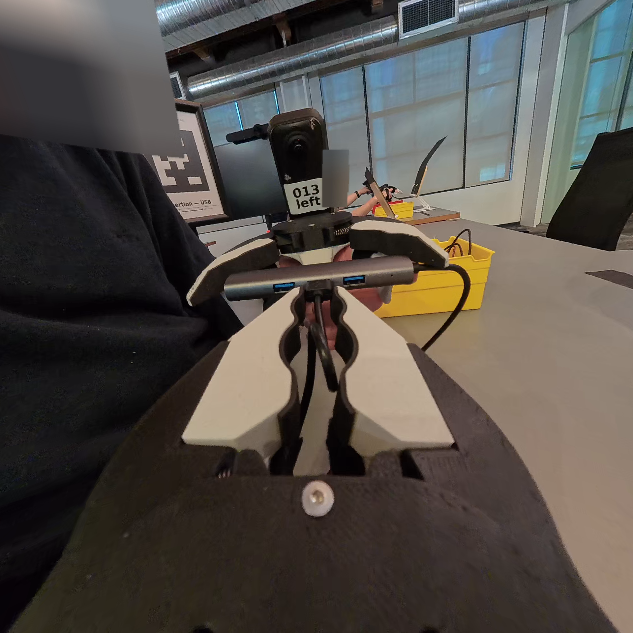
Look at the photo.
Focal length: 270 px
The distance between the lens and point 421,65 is 13 feet.
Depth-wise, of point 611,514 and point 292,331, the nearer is point 292,331.
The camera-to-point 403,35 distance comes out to 11 feet.
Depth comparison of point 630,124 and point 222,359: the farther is point 630,124.
